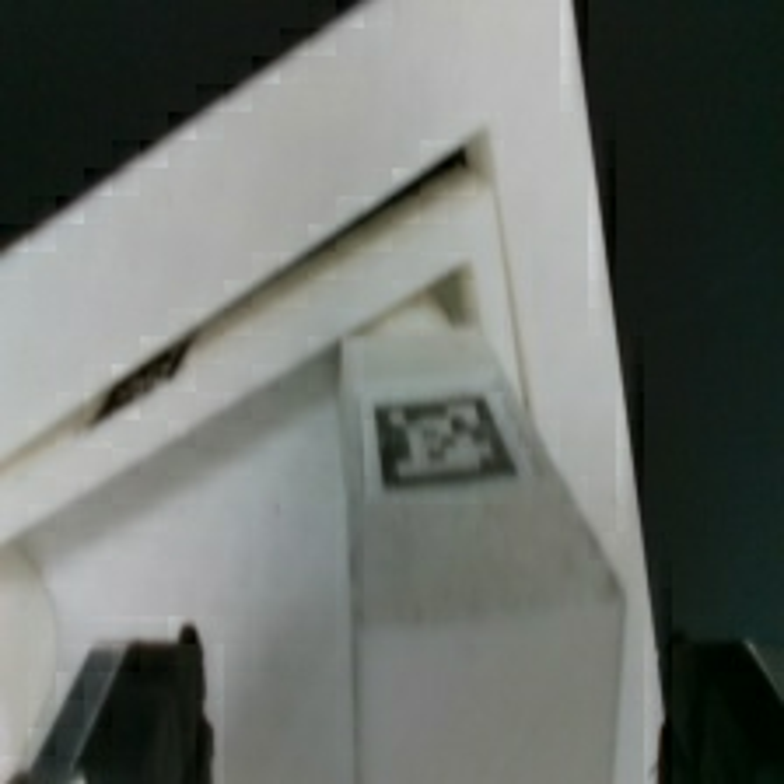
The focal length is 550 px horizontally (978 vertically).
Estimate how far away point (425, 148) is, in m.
0.110
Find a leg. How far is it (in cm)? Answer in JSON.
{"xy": [449, 491], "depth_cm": 7.7}
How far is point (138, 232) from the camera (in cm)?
10.7
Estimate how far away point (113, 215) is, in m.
0.105
